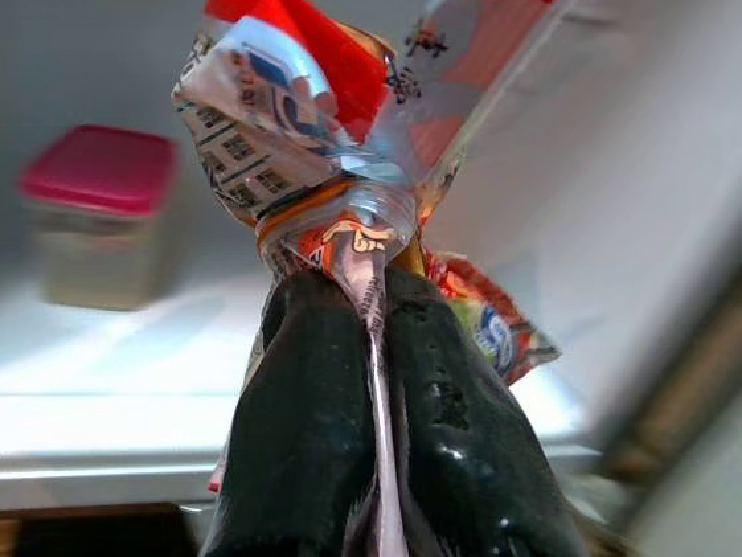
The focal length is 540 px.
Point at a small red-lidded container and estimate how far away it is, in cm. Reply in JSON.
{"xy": [97, 189], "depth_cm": 24.0}
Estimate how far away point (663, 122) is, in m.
0.23
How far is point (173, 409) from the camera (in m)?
0.23
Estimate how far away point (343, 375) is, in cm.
6.3
